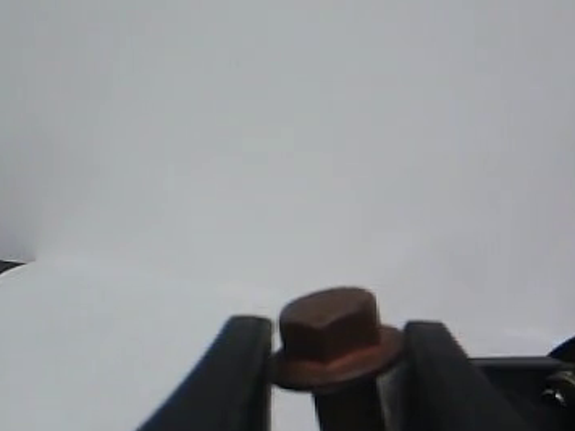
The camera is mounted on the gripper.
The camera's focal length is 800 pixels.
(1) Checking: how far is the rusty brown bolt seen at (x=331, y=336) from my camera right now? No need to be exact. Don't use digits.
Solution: Eleven centimetres
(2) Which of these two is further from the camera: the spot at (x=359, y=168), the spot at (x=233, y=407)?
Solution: The spot at (x=359, y=168)
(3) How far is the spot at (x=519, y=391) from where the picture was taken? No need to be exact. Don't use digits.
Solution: Seventeen centimetres
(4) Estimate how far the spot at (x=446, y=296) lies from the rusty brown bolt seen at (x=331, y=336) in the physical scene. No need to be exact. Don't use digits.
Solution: Sixty centimetres
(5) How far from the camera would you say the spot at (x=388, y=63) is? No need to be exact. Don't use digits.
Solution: Sixty-three centimetres
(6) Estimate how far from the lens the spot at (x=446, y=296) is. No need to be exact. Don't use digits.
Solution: Sixty-nine centimetres
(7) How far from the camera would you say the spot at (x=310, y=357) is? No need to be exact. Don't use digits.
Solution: Eleven centimetres
